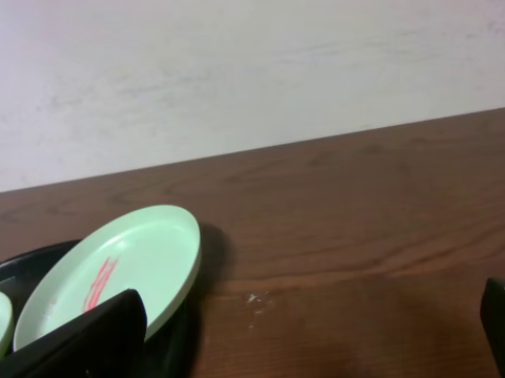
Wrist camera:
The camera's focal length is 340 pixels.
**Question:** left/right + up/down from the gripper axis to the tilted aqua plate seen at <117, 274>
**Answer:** left by 19.5 cm and down by 15.8 cm

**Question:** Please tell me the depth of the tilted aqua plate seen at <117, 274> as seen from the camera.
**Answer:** 35.3 cm

